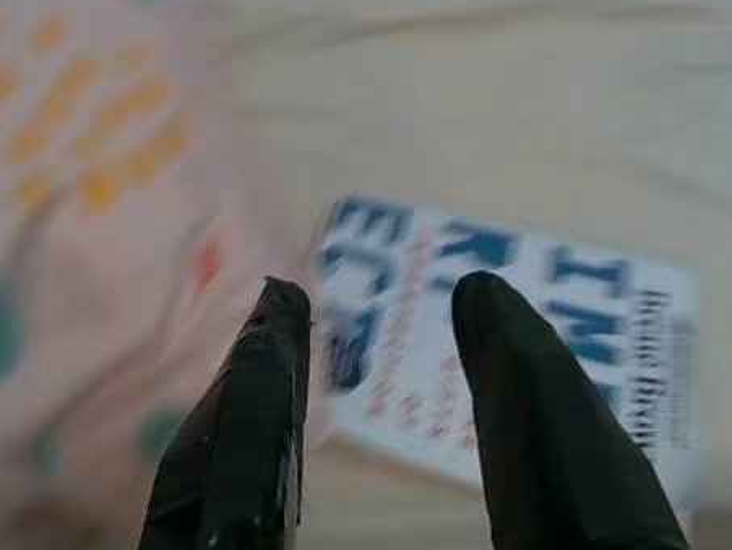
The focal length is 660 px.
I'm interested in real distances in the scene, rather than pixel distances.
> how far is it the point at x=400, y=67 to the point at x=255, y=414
roughly 0.401m
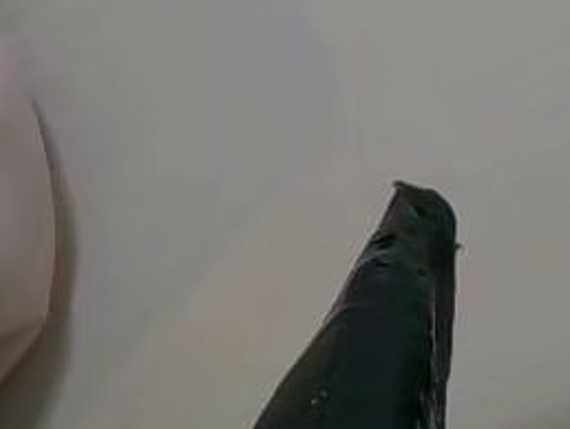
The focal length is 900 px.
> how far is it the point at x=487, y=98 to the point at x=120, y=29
roughly 0.146m
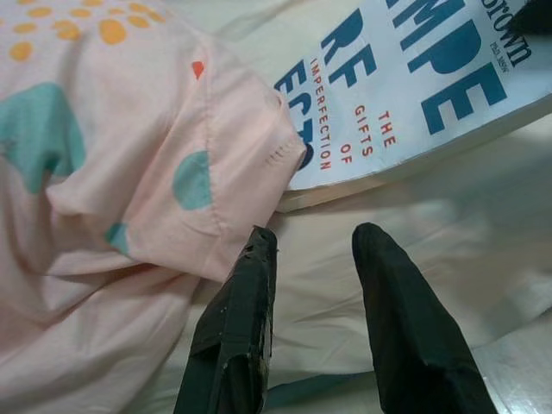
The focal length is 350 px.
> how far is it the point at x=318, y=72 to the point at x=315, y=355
roughly 0.219m
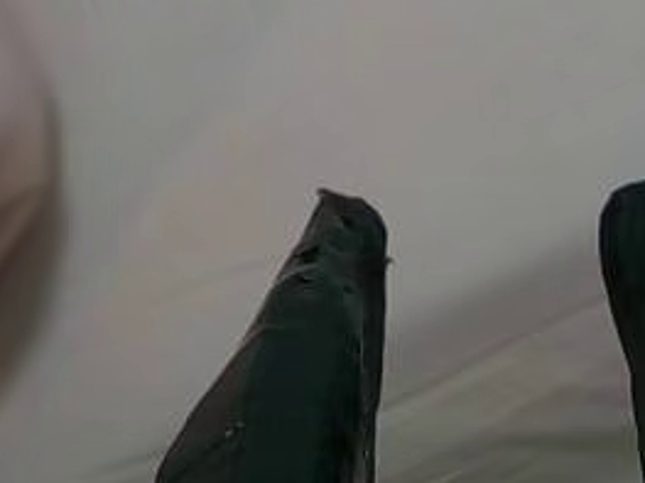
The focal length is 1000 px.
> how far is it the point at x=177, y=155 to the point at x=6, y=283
roughly 0.052m
